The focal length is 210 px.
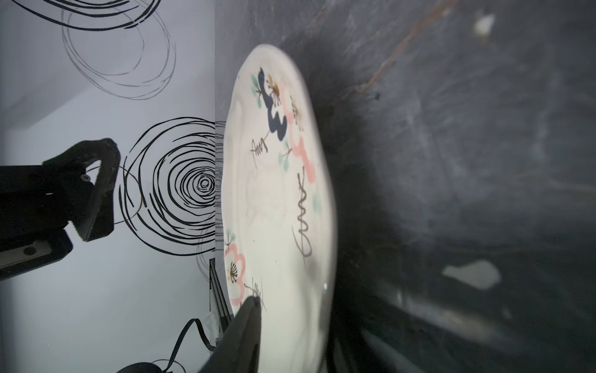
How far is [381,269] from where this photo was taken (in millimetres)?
73

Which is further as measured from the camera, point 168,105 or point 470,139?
point 168,105

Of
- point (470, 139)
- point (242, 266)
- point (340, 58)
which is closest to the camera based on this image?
point (470, 139)

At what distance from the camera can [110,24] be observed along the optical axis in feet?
1.41

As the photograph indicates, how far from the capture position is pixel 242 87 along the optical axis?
0.15 meters

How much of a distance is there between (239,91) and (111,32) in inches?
18.97

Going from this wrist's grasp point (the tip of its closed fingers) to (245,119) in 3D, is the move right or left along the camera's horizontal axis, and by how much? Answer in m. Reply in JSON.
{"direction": "left", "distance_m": 0.036}

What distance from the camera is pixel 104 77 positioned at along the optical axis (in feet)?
1.41

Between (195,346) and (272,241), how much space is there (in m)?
0.60

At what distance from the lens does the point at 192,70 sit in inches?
19.54

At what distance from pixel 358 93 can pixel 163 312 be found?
628mm

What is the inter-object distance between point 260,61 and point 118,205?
0.50 meters

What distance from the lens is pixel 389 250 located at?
70mm

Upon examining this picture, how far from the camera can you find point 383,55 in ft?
0.23

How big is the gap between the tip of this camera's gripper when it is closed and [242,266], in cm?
9.5

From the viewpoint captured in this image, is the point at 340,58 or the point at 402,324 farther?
the point at 340,58

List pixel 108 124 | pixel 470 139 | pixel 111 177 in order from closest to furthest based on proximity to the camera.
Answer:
pixel 470 139 < pixel 111 177 < pixel 108 124

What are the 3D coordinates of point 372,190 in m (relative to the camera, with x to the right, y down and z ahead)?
(0.030, 0.002, 0.076)

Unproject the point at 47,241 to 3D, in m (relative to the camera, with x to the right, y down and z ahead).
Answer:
(-0.182, 0.039, 0.155)

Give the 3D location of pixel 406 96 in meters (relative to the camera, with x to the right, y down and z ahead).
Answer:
(0.036, -0.026, 0.064)

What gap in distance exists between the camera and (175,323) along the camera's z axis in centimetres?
51.7

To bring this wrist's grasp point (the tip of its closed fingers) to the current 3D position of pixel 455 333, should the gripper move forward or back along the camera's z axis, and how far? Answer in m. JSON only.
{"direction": "back", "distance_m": 0.041}

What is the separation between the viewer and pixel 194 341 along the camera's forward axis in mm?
539

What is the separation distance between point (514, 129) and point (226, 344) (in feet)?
0.30

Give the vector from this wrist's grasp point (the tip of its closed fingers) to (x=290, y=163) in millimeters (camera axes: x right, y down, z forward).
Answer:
(1, -60, 8)

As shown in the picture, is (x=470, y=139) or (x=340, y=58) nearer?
(x=470, y=139)

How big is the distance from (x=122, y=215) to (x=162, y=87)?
283 mm
